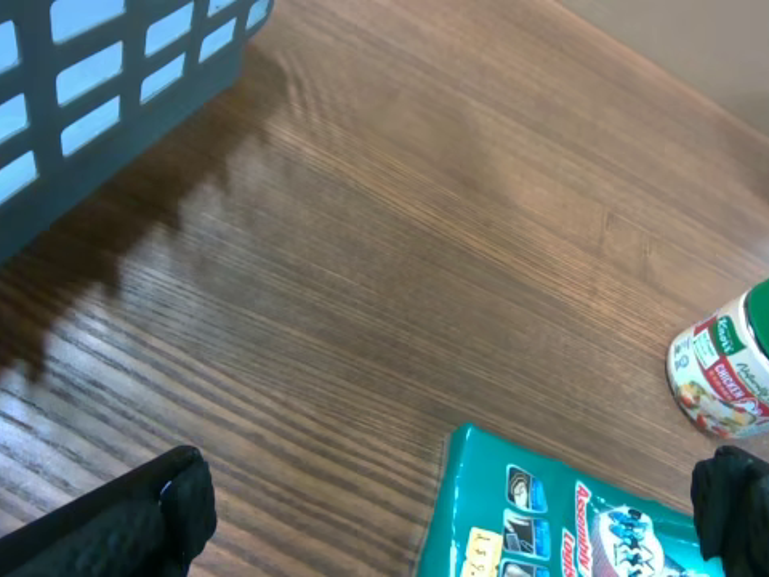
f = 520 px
(1) For alignment with the green packet located at 526,510, how should the TCP move sideways and vertically in the tool frame?
(A) left 25 millimetres; up 89 millimetres
(B) left 25 millimetres; down 89 millimetres
(C) right 25 millimetres; up 89 millimetres
(D) right 25 millimetres; down 89 millimetres
Solution: (D)
(2) If we only count the gripper's forward direction, how far is the green packet located at 526,510 from the fingertips?
(A) 39 millimetres
(B) 69 millimetres
Solution: (B)
